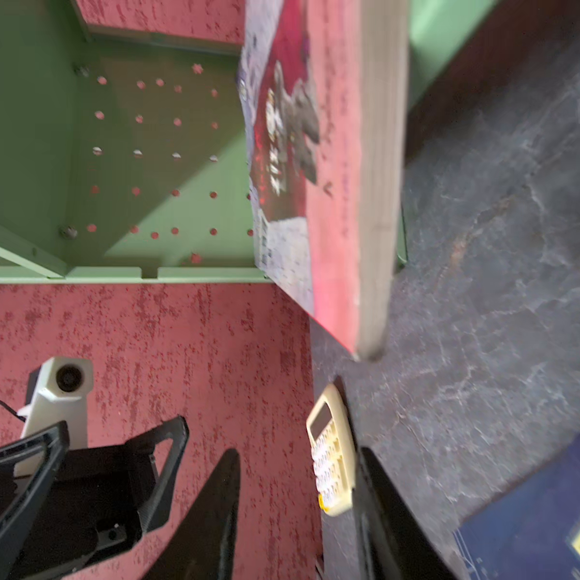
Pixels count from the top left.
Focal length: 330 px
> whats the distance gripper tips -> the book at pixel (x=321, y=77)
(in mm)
Looks like 100 mm.
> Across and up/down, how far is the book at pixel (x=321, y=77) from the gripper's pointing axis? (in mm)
The gripper should go 6 mm to the right and 95 mm up.
